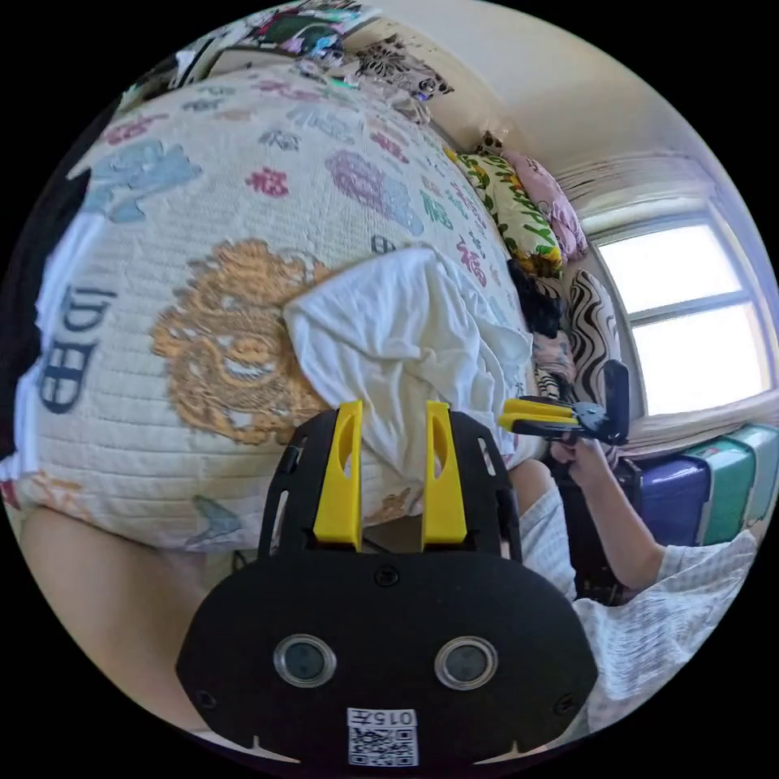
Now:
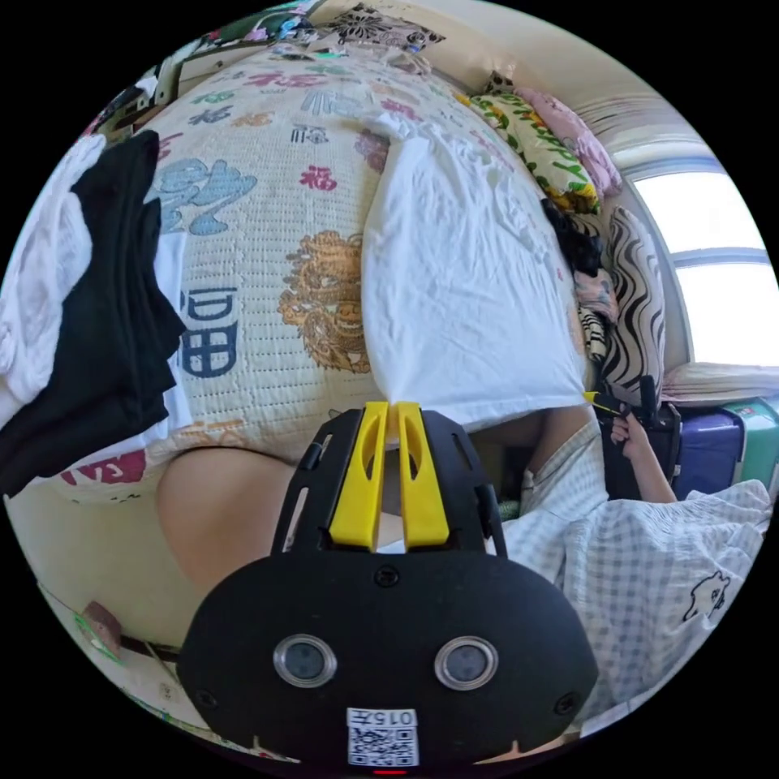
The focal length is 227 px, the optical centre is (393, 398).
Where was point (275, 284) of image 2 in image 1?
[161, 295]
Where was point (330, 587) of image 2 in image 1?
on the gripper
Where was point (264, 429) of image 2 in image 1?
[108, 506]
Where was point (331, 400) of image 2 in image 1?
[198, 481]
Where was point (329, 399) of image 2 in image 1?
[194, 479]
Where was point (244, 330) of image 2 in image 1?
[103, 354]
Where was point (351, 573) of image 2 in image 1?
on the gripper
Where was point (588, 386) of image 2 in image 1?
[544, 450]
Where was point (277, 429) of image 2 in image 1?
[123, 510]
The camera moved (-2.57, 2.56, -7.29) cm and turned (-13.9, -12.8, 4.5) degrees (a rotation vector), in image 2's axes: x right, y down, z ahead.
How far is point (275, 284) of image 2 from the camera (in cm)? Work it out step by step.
Same point in image 1: (161, 295)
Lens distortion: too large to triangulate
Depth ≈ 17.6 cm
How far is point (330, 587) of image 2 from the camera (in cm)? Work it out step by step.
Same point in image 1: it moves with the camera, so can't triangulate
Depth ≈ 4.2 cm
